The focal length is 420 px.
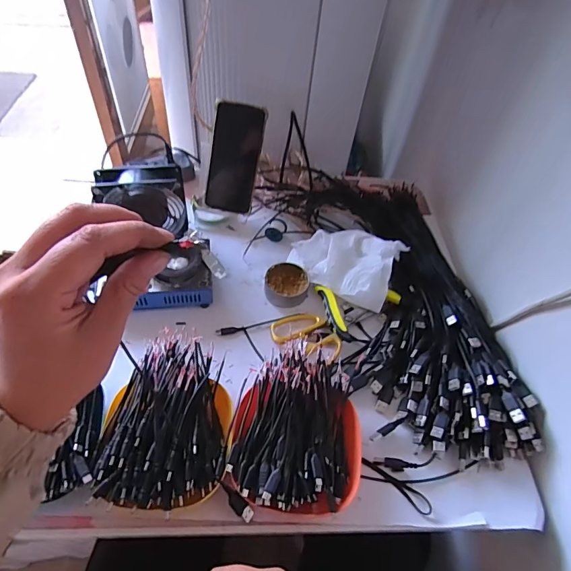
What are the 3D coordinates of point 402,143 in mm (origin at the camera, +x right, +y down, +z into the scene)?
(265, -320, 939)

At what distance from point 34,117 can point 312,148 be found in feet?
4.75

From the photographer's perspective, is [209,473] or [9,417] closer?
[9,417]

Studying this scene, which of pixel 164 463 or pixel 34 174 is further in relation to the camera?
pixel 34 174

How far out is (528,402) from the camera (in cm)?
47.7

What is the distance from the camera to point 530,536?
1.616 feet

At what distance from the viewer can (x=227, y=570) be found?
30.0 centimetres

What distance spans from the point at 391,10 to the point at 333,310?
2.805ft

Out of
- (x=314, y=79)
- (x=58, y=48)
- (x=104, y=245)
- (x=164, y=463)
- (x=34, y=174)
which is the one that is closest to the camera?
(x=104, y=245)

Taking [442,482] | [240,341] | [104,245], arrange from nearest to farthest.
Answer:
[104,245]
[442,482]
[240,341]

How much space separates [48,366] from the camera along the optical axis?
0.707 ft

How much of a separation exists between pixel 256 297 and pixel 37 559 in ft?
2.22

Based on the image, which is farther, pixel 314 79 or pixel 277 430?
pixel 314 79

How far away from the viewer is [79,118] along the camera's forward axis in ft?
5.52

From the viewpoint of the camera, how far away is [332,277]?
0.59 m

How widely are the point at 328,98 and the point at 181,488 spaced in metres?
0.62

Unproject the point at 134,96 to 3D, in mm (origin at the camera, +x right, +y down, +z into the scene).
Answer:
(-548, -685, 1509)

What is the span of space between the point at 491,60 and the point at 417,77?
285mm

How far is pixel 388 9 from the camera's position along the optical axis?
3.346ft

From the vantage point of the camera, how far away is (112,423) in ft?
1.45

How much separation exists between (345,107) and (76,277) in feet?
2.16

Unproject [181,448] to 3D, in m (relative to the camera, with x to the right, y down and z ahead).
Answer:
(-0.104, 0.163, 0.416)

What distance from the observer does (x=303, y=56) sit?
2.061 feet
